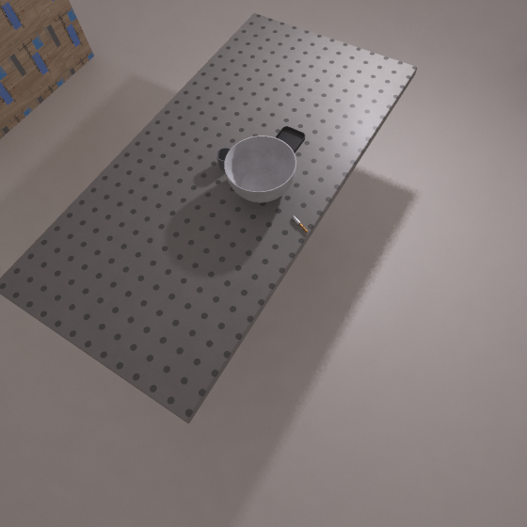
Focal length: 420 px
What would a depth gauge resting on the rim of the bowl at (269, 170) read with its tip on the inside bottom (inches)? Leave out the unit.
3.3
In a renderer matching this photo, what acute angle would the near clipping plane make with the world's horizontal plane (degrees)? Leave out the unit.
27
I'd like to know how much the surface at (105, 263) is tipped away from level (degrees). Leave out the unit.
0
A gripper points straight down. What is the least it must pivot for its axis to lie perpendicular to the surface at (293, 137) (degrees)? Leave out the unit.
1
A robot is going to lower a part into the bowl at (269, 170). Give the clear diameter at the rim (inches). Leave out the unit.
6.8
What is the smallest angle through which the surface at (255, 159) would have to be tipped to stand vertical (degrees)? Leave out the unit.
33
